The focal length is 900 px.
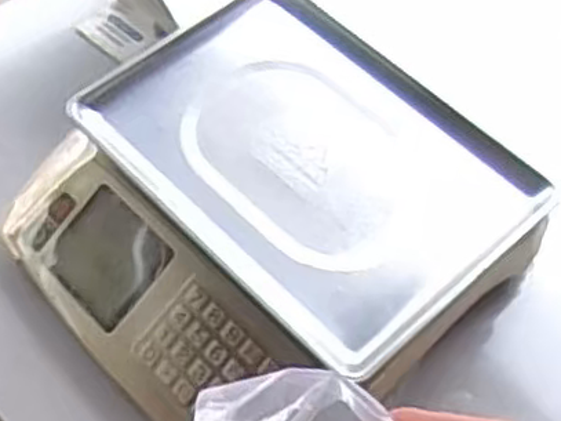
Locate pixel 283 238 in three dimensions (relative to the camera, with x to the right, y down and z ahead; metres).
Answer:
(0.002, 0.021, 0.701)

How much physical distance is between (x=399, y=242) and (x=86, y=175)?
0.893 ft

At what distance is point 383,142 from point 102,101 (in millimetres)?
240

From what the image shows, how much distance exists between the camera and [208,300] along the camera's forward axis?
0.697 m

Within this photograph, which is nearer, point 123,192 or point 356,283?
point 356,283

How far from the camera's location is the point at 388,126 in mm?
765

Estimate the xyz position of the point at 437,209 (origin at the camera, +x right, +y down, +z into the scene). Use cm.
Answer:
(12.2, -0.1, 70.4)

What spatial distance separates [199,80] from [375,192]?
0.188 metres

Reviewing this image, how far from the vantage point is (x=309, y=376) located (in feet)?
0.864

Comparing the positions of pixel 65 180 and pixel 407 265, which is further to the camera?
pixel 65 180

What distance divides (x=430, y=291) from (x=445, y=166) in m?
0.126

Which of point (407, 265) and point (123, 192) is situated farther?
point (123, 192)

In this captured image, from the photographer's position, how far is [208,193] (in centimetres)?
72.2

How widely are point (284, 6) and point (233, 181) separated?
0.672 feet

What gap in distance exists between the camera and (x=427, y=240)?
2.243ft

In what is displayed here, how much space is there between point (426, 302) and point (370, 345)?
0.169 feet

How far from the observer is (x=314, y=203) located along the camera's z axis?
0.721 meters

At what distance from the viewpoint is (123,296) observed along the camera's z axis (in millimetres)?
730

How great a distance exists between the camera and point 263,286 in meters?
0.676

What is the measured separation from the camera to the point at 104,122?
29.30 inches

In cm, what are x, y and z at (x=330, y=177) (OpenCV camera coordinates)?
(4.0, -2.7, 73.7)
